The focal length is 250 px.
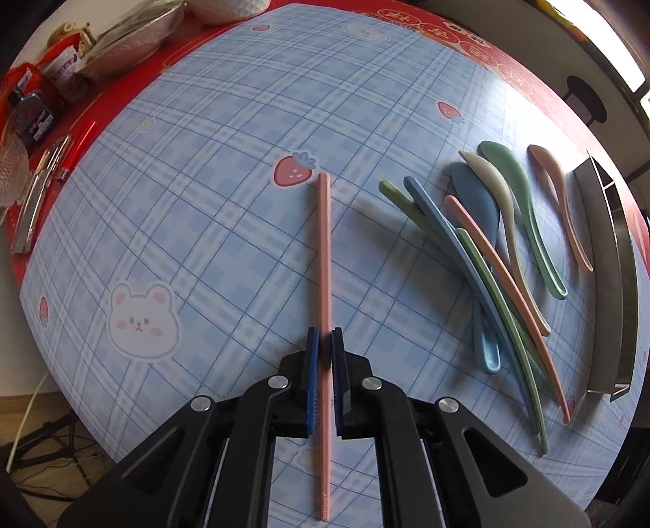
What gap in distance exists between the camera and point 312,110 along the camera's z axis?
157mm

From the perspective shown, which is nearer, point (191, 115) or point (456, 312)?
point (456, 312)

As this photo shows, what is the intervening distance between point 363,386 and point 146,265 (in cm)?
14.1

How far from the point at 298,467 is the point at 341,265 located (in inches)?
4.62

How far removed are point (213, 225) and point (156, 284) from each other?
0.051m

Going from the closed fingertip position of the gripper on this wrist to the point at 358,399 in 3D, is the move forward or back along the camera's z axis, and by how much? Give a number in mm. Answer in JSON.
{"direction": "back", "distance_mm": 57}

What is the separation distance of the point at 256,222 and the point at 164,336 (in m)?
0.086

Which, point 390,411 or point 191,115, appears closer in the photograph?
point 390,411

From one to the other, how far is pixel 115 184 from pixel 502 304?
28.0 cm

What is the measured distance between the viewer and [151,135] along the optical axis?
0.151 metres

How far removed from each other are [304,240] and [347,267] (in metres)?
0.027

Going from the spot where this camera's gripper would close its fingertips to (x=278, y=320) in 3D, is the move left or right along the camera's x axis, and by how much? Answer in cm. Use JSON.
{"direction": "left", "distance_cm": 2.3}

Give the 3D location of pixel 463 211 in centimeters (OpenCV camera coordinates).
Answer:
(7.9, -3.3, 12.1)

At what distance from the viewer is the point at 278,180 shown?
0.142 metres

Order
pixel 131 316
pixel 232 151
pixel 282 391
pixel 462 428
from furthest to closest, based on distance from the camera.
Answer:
pixel 232 151 → pixel 131 316 → pixel 282 391 → pixel 462 428

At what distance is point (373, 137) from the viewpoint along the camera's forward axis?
15.2 centimetres

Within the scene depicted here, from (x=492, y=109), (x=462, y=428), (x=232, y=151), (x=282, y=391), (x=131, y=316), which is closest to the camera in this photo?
(x=462, y=428)

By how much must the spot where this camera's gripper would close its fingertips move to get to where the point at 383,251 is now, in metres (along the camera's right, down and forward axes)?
(0.034, -0.045, 0.004)

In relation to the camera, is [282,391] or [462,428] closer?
[462,428]

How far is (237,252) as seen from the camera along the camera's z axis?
0.433 feet

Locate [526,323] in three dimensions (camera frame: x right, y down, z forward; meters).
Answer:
(0.124, 0.032, 0.112)

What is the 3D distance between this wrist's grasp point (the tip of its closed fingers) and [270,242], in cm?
5.7

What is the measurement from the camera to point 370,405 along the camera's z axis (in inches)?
2.79

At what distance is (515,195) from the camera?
141mm

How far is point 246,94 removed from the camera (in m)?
0.160

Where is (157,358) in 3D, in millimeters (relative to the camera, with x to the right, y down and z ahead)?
(-97, 52, 117)

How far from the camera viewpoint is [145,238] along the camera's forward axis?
0.433 ft
